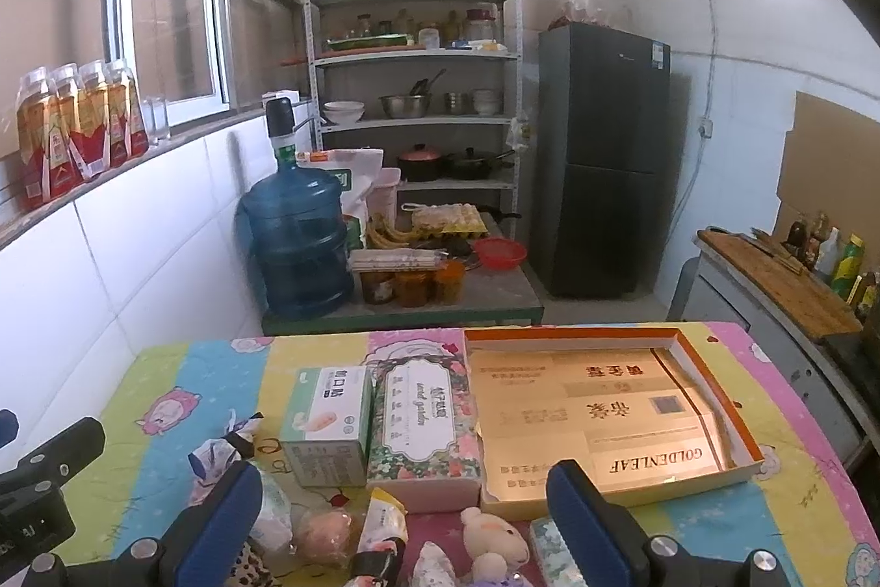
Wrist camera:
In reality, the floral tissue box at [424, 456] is 84 mm wide.
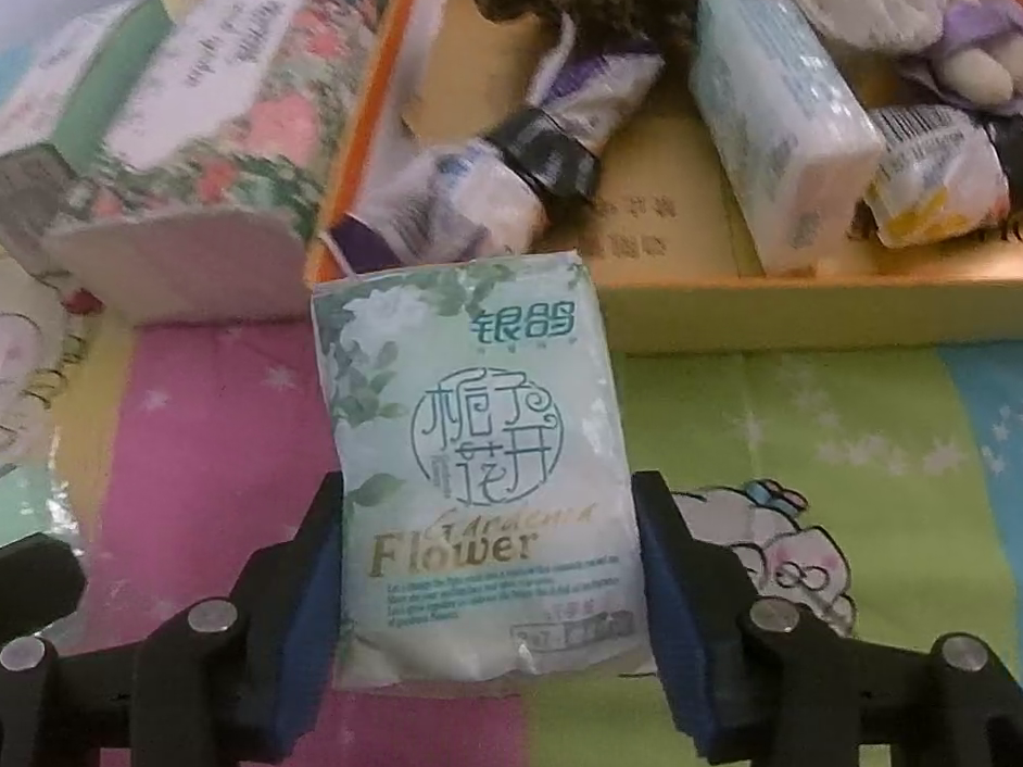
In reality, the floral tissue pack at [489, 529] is 47 mm wide.
